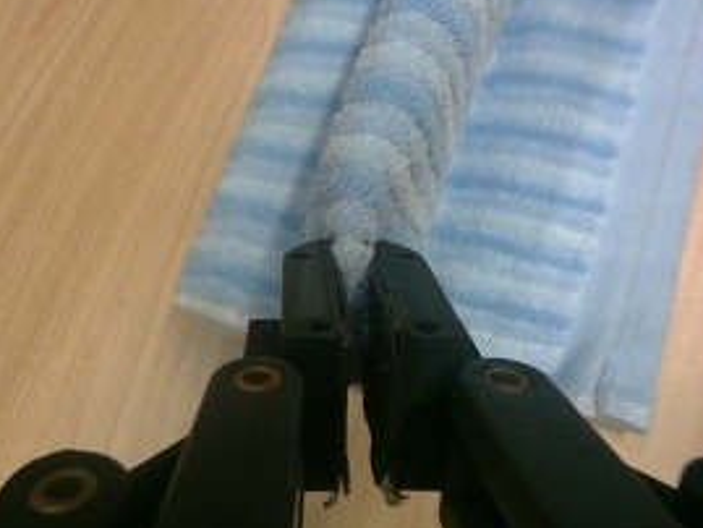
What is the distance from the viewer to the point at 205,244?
0.198 metres

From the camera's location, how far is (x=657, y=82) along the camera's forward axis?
0.196m

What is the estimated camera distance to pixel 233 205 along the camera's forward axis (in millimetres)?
201

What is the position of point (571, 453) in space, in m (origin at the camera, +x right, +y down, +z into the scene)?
(0.023, 0.020, 0.063)

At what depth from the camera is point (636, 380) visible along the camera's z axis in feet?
0.576

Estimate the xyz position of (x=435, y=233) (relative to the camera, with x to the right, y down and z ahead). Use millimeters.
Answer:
(27, -10, 191)

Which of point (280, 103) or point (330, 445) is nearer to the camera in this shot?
point (330, 445)

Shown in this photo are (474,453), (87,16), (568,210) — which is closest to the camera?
(474,453)

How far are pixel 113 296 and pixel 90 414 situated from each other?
42mm

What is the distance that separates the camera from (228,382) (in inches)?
2.86

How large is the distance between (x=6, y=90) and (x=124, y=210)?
8.0cm

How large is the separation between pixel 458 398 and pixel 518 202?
0.127m

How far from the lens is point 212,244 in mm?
198

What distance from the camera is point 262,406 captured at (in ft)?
0.224

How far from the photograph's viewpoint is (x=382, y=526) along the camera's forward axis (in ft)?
0.570

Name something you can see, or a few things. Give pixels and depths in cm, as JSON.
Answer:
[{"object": "bunched striped cloth", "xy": [395, 116], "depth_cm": 15.3}]

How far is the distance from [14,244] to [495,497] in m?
0.207

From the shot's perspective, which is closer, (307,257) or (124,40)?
(307,257)
